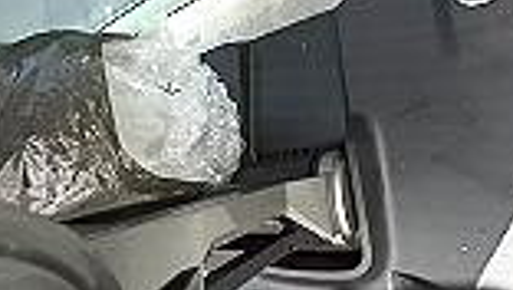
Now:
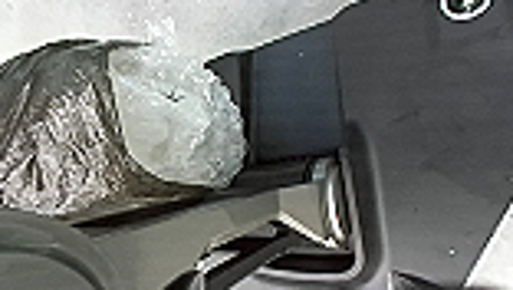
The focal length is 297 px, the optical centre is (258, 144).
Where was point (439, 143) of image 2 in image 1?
[449, 135]
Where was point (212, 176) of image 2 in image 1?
[211, 172]
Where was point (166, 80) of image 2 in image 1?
[161, 74]
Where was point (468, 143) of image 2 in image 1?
[481, 135]
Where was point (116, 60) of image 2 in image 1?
[109, 53]
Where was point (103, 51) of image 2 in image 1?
[96, 41]
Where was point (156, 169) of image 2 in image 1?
[151, 166]
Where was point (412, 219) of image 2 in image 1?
[422, 214]
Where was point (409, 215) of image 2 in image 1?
[419, 211]
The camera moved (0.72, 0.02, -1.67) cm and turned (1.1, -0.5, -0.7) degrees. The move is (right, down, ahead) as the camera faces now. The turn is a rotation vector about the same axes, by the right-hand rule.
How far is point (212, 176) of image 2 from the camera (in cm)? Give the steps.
Match in image 1: (211, 172)
Lens distortion: small
With the camera's turn undone = (211, 172) rotated by (-1.1, 0.5, 0.7) degrees = (213, 177)
Disparity in x = 213 - 212 = 1 px, too small to triangulate
Depth ≈ 35.5 cm
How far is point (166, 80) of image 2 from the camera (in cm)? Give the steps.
Match in image 1: (161, 74)
Lens distortion: small
With the camera's turn undone = (161, 74) rotated by (-1.1, 0.5, 0.7) degrees = (165, 79)
Disparity in x = 165 - 166 = -1 px, too small to triangulate
Depth ≈ 32.1 cm
